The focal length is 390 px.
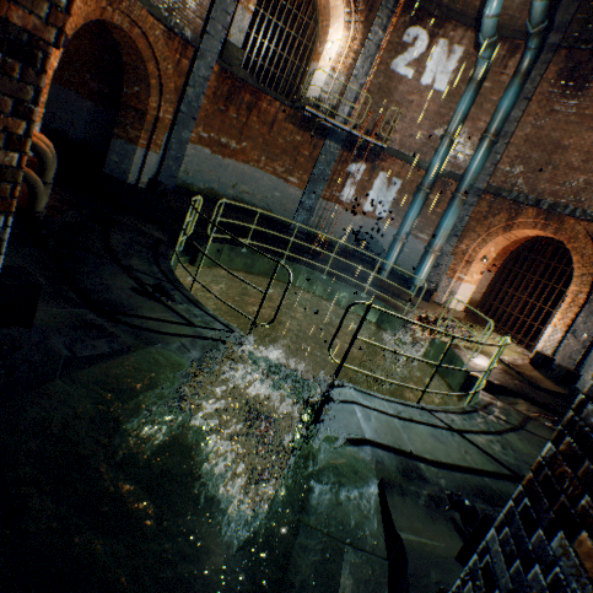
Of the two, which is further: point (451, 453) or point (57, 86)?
point (57, 86)

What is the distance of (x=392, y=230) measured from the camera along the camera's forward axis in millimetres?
15399

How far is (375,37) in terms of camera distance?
537 inches

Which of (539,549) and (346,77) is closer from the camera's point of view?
(539,549)

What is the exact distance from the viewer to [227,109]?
12.9 m

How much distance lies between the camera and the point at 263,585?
2.73 meters

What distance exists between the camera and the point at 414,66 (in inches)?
556

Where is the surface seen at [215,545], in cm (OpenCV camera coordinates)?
(-57, 177, 286)

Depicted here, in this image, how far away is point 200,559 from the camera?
2.73 meters

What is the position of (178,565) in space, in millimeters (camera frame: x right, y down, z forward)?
(-766, 1748, 2630)

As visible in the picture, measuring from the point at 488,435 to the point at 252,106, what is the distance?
12.2 meters

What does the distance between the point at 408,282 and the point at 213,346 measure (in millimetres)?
11226

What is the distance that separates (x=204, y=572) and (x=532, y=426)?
677cm

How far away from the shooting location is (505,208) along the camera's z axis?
13385 millimetres

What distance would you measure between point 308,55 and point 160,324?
15.5 metres

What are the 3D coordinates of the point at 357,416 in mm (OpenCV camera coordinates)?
(775, 1504, 4970)

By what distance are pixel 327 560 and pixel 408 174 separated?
14297 millimetres

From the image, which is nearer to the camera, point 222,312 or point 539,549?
point 539,549

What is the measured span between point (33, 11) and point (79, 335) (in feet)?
9.23

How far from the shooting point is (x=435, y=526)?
3417 mm

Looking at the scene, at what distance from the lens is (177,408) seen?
4.07 metres

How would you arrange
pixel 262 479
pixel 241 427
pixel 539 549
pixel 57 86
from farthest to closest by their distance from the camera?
pixel 57 86
pixel 241 427
pixel 262 479
pixel 539 549

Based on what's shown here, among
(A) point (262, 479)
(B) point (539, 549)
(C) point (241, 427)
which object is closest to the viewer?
(B) point (539, 549)
